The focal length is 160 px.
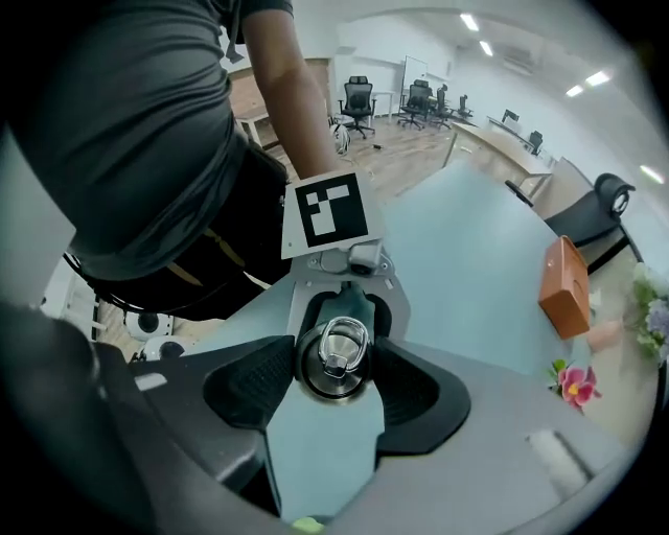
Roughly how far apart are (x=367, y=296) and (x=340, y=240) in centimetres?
6.5

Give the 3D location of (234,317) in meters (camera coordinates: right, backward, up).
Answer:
(-0.173, -0.230, -0.096)

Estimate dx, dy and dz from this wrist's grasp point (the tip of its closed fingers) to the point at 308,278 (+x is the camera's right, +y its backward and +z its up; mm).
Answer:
(-21, -48, 35)

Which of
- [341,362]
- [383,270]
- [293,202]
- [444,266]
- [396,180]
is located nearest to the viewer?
[341,362]

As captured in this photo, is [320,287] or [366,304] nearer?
[320,287]

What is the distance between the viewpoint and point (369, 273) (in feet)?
0.42

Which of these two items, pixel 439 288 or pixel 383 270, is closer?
pixel 383 270

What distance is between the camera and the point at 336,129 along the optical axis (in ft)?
5.70

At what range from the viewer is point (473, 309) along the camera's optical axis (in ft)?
0.72

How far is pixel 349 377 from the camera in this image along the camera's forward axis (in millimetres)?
87

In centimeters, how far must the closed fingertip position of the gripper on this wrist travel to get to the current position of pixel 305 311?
5.2

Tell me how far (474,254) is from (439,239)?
3.39 inches

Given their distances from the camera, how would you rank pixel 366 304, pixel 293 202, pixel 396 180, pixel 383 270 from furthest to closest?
pixel 396 180 > pixel 366 304 > pixel 383 270 > pixel 293 202

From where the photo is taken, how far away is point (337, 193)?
11.1cm

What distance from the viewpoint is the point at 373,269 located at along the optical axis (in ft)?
0.40

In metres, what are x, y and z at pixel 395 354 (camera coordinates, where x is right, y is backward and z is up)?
(0.028, -0.067, -0.046)

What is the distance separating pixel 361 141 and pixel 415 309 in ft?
8.79

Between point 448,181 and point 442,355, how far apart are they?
552 mm

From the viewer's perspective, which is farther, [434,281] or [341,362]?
[434,281]

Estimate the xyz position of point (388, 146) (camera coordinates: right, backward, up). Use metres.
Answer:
(0.767, -1.976, 1.687)

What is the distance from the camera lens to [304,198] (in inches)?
4.47

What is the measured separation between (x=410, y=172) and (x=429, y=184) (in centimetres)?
155.6

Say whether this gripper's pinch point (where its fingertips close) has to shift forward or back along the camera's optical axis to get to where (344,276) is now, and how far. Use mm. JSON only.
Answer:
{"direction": "forward", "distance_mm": 39}

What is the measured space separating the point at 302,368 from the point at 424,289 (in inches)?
9.04

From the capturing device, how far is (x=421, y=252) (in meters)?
0.28

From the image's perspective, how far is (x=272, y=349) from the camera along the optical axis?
71 mm

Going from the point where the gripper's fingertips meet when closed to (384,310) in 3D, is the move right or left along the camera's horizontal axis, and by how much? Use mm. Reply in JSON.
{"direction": "right", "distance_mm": 55}
